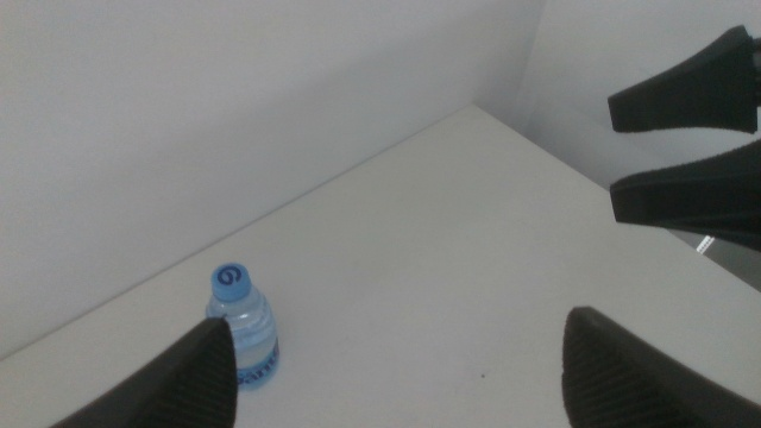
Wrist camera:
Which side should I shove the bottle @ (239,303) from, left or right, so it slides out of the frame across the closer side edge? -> right
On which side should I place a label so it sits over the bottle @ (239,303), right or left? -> left
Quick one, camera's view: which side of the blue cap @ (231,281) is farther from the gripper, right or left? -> left
